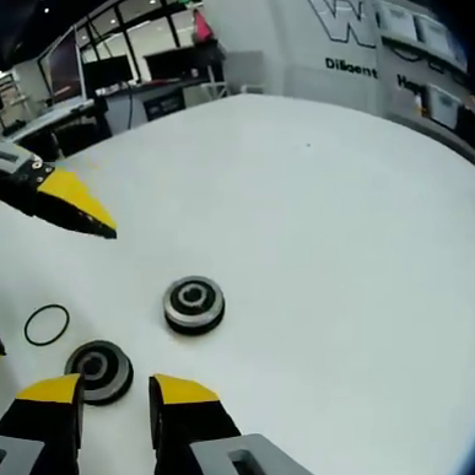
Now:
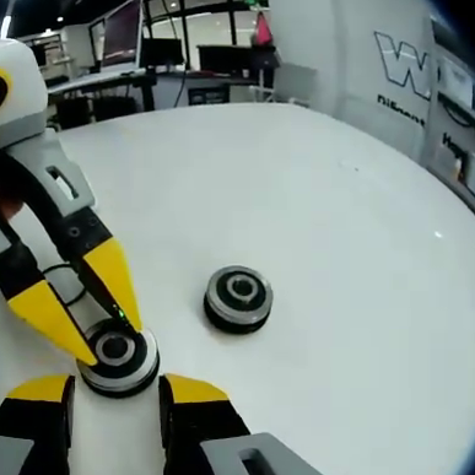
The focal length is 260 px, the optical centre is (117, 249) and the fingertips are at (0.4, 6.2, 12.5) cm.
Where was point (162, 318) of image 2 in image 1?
[129, 333]
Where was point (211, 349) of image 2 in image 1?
[175, 352]
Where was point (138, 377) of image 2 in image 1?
[114, 386]
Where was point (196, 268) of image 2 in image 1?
[156, 284]
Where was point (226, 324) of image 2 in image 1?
[185, 329]
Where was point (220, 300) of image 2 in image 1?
[174, 310]
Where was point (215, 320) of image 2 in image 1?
[175, 327]
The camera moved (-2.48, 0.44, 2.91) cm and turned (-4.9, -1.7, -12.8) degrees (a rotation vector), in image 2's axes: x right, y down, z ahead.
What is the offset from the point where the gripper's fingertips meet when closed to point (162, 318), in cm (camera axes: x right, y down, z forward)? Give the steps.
In image 1: (129, 333)
Lens distortion: small
Without the rotation = (129, 333) rotated by (4.9, 1.7, 12.8) degrees = (120, 311)
Parallax in x = 120 - 162 = -42 px
Pixels from centre = 120 - 117 = 3 px
Depth = (focal length * move right - pixels from centre * move ahead) / parallax = (260 * (-2.48) - 3 * 2.91) / (-42) = (-644.8 - 8.73) / (-42) = -653.53 / (-42) = 15.6 cm
Right of the camera: about 2.8 cm
Down from the camera: about 4.3 cm
From the fingertips = (right, down, depth) - fingertips = (2.8, 4.3, 15.6) - (0.4, 6.2, 12.5) = (2.4, -1.9, 3.1) cm
Is that point where the fingertips would close? no
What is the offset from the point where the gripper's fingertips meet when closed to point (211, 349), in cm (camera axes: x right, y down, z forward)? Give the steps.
In image 1: (175, 352)
Lens distortion: too large to triangulate
Depth: about 13.1 cm
Right of the camera: about 5.3 cm
Down from the camera: about 5.6 cm
From the fingertips = (right, down, depth) - fingertips = (5.3, 5.6, 13.1) - (0.4, 6.2, 12.5) = (4.9, -0.6, 0.6) cm
Is that point where the fingertips would close? maybe
